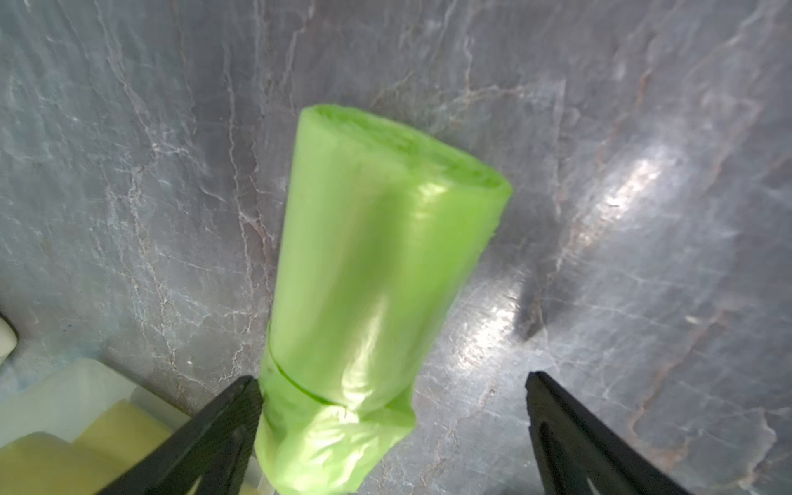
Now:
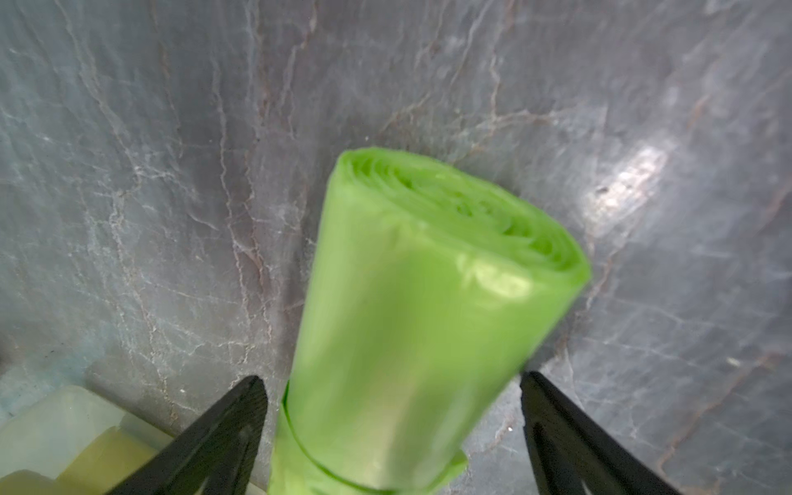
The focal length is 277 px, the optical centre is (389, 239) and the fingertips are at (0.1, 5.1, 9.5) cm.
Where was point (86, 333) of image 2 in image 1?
[103, 306]
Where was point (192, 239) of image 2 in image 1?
[202, 211]
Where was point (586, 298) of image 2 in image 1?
[555, 259]
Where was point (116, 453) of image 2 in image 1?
[126, 424]
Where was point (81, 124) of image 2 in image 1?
[106, 105]
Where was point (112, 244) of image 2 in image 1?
[130, 218]
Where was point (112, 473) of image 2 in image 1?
[123, 442]
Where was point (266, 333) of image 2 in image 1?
[268, 302]
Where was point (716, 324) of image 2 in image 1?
[673, 283]
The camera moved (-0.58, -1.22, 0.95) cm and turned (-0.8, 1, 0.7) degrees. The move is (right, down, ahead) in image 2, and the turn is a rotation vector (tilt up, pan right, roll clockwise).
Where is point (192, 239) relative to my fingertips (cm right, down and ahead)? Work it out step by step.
Match in image 1: (202, 211)
Lens distortion: small, but non-square pixels can throw off triangulation
Depth ≈ 11.4 cm
Right of the camera = (x - centre x) × depth / focal length = (192 - 389) × 11.4 / 277 = -8.1 cm
Down from the camera = (y - centre y) × depth / focal length = (239 - 239) × 11.4 / 277 = 0.0 cm
Offset = (right, down, depth) - fingertips = (-8.1, 0.0, 11.4) - (0.1, 5.1, 9.5) = (-8.2, -5.1, 1.9) cm
Would closing now pinch that exact spot? no
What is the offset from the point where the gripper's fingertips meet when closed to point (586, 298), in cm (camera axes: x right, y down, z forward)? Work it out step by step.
Match in image 1: (555, 259)
Lens distortion: small
Without the rotation = (555, 259) rotated by (0.8, -1, -0.7) degrees = (549, 253)
Disparity in y = 253 - 298 = -45 px
Pixels from centre = 253 - 239 = 14 px
Depth = (focal length × move down - pixels from centre × move ahead) / disparity = (277 × (-1.22) - 14 × 0.95) / (-45) = (-337.94 - 13.3) / (-45) = -351.24 / (-45) = 7.8 cm
Right of the camera ≈ 5.5 cm
Down from the camera ≈ 1.5 cm
Offset = (right, down, depth) - fingertips = (5.5, 1.5, 7.8) - (0.1, 5.1, 9.5) = (5.4, -3.6, -1.7) cm
Would closing now pinch that exact spot? no
